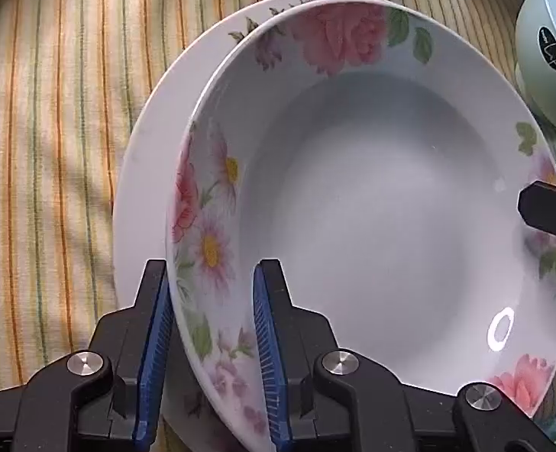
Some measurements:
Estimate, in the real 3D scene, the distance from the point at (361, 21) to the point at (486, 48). 13.3 centimetres
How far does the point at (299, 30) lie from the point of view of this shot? 14.4 centimetres
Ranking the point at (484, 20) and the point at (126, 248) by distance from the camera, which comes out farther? The point at (484, 20)
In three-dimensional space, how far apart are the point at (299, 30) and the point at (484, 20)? 17.4 centimetres
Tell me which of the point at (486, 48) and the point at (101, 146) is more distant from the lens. The point at (486, 48)
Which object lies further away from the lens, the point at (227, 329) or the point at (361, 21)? The point at (361, 21)
